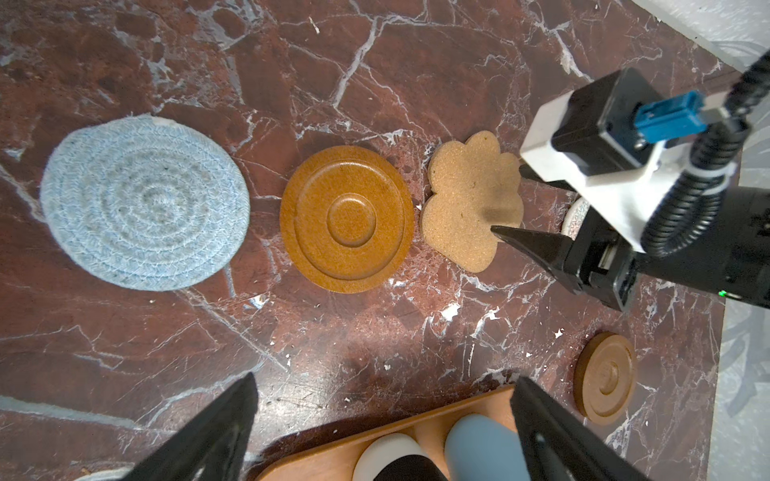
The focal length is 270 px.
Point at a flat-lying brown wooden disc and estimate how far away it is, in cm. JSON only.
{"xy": [346, 204], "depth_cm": 21.8}
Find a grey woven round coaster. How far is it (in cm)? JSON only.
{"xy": [145, 194], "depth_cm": 17.3}
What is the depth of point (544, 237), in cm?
19.7
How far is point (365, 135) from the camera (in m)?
0.228
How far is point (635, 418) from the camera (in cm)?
38.6
